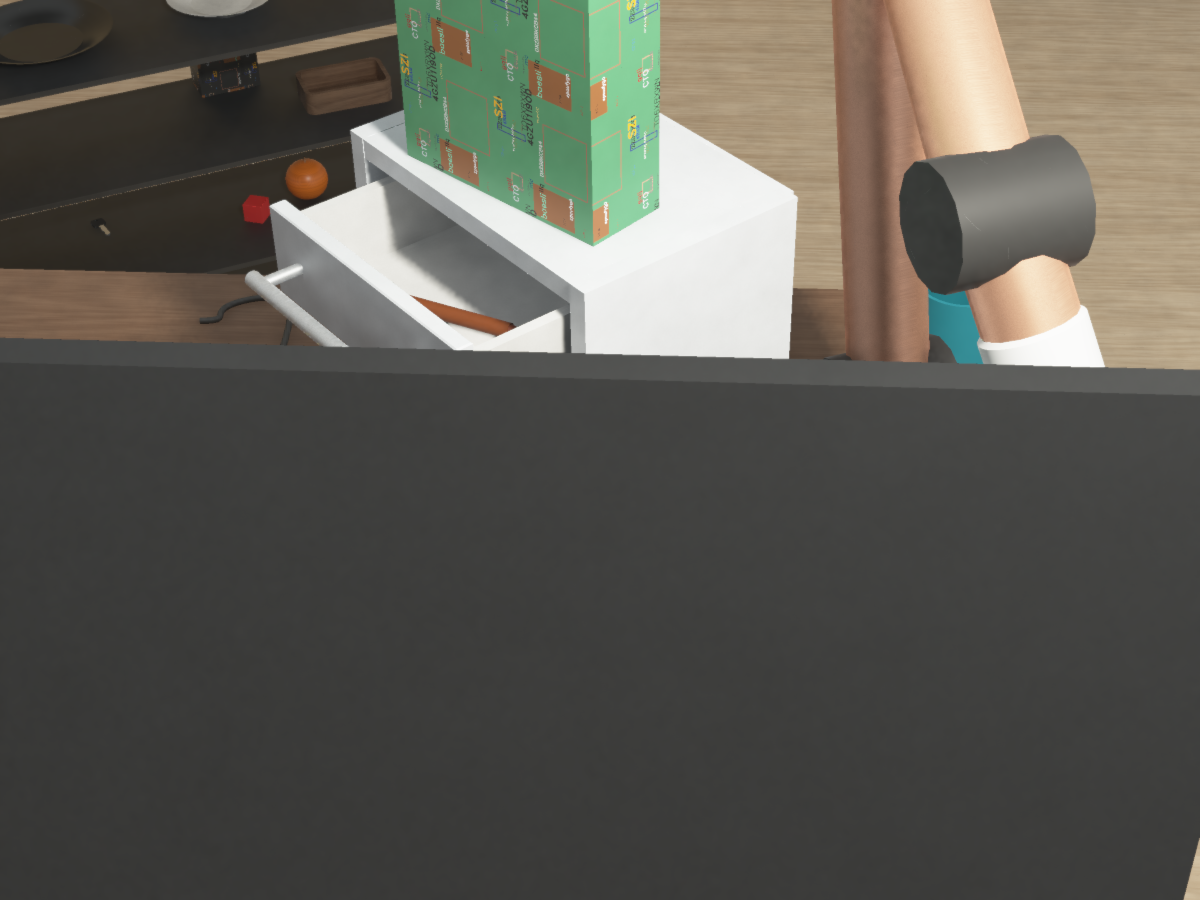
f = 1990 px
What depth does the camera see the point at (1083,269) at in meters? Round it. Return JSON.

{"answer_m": 3.4}

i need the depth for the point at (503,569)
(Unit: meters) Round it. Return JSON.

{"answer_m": 1.0}

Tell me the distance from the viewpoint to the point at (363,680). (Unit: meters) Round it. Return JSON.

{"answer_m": 1.1}

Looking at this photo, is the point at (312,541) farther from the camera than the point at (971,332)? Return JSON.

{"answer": false}

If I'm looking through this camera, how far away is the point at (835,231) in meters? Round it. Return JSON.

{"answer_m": 3.5}

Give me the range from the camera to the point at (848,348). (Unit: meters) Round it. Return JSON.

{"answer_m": 1.5}

